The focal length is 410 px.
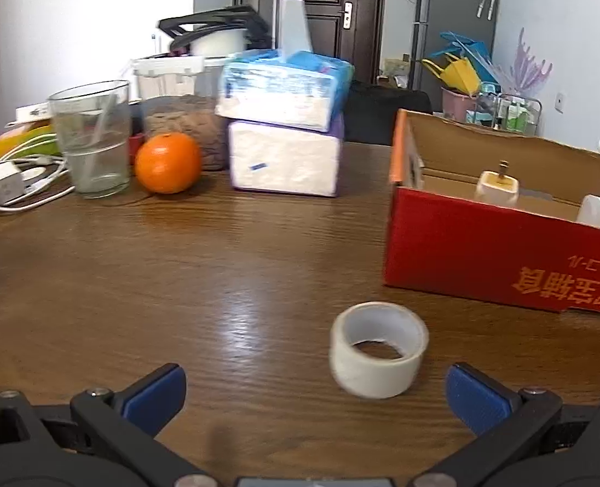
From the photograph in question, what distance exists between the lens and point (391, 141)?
1548mm

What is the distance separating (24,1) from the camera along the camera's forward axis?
7.141 ft

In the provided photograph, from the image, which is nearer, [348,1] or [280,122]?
[280,122]

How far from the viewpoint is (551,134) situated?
1.57 meters

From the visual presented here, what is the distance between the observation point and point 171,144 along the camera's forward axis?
13.92 inches

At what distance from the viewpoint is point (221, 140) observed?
0.40 meters

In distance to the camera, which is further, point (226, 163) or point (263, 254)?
point (226, 163)

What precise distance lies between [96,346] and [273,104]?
0.24 metres

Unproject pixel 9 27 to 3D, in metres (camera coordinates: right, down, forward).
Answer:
(-2.307, -1.739, 2.289)

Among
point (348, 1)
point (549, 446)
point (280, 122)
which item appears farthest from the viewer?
point (348, 1)

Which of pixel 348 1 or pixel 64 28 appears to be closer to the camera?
pixel 64 28

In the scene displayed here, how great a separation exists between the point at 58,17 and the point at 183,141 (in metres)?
2.94

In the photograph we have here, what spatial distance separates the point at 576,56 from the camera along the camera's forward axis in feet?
4.29

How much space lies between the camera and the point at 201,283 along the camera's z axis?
0.26 metres

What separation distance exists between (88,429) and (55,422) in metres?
0.01

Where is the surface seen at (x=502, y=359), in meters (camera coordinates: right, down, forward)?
(0.113, 0.064, 0.203)

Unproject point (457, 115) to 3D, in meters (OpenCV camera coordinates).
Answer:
(0.979, -0.813, 2.351)

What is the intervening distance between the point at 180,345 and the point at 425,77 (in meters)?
2.87

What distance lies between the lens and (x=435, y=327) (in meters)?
0.23

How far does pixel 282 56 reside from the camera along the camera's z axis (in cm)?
32.0

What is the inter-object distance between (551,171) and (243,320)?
1.219 feet

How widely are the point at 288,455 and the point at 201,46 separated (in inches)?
15.19

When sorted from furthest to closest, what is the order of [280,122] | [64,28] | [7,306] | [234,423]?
[64,28]
[280,122]
[7,306]
[234,423]
